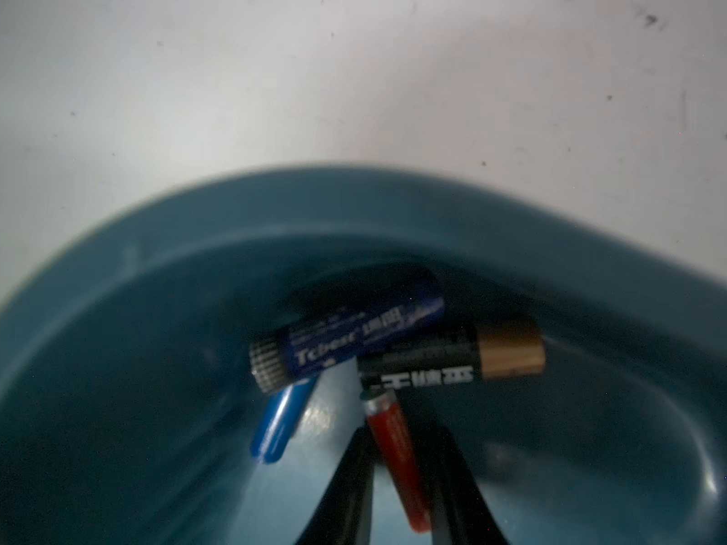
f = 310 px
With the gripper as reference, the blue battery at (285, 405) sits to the left.
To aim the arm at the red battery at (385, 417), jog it 0.002 meters left and 0.019 meters up.
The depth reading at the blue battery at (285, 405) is 0.088 meters.
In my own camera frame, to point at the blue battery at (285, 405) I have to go up.
